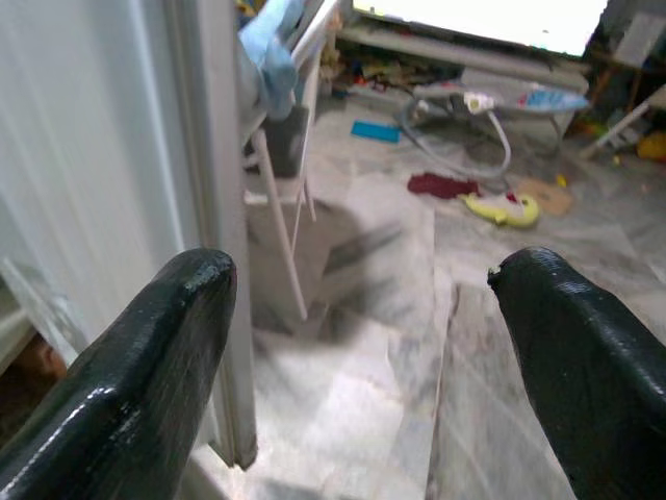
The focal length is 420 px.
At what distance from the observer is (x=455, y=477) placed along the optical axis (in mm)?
822

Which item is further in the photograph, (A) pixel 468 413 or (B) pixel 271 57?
(A) pixel 468 413

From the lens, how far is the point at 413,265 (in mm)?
1255

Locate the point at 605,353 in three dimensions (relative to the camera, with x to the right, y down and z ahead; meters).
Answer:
(0.042, 0.017, 0.064)

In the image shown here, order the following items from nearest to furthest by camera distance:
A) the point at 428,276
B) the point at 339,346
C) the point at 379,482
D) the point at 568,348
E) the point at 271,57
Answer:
1. the point at 568,348
2. the point at 271,57
3. the point at 379,482
4. the point at 339,346
5. the point at 428,276

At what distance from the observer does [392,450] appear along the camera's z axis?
2.763 feet

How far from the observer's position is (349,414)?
0.883m

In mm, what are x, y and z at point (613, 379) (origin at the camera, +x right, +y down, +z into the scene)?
(42, 20, 62)

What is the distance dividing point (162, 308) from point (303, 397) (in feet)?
2.904

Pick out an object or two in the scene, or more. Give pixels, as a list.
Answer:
- baby bouncer (520, 105)

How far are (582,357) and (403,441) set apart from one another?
34.78 inches

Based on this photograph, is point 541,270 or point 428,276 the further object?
point 428,276

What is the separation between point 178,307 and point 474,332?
1.119m

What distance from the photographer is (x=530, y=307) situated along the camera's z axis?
0.288 ft

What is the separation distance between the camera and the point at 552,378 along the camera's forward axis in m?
0.079

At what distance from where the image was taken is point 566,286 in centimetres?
7.7

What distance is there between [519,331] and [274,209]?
753mm

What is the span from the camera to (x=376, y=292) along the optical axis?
114.9cm
